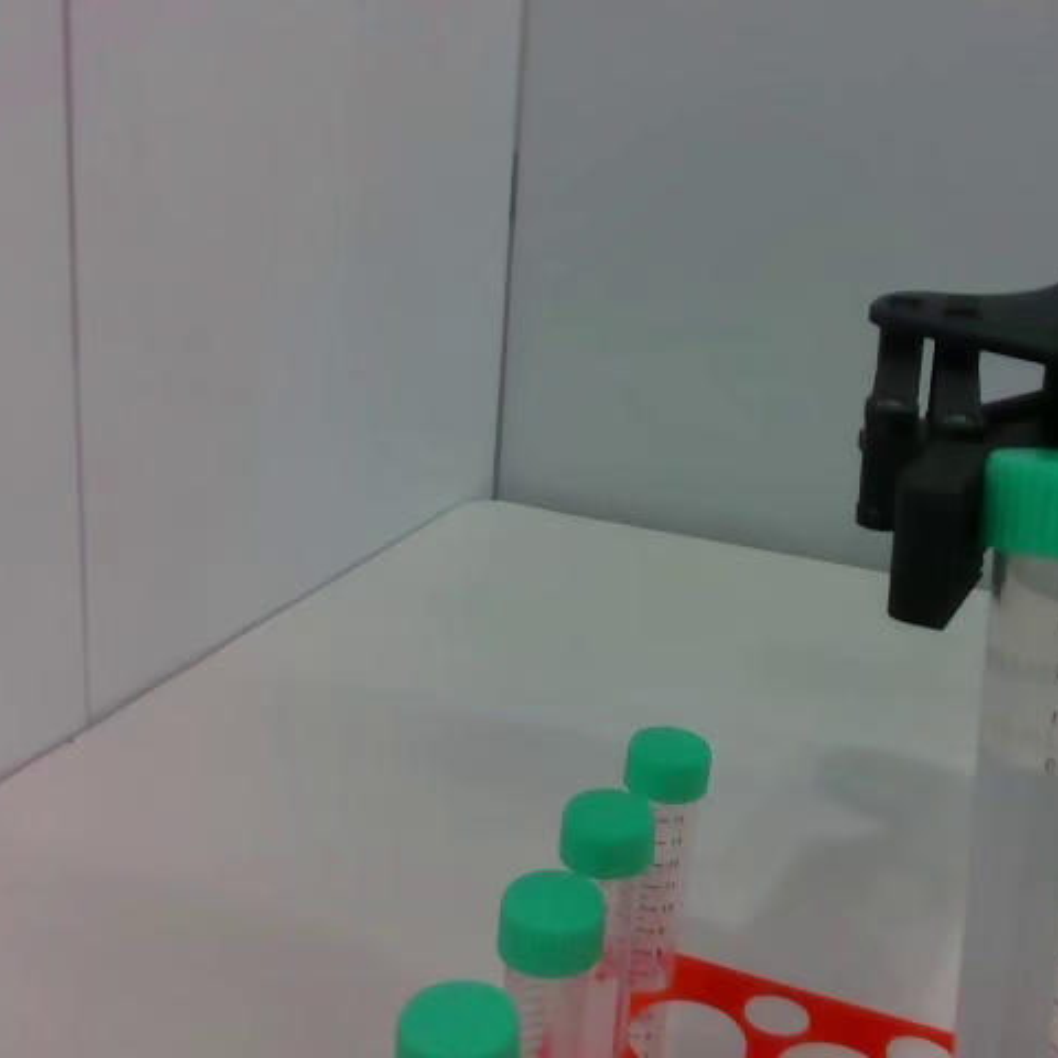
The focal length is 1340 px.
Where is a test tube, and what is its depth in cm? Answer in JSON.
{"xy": [554, 909], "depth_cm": 25.8}
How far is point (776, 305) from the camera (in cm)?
82.1
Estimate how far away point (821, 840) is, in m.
0.518
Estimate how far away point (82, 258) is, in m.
0.478
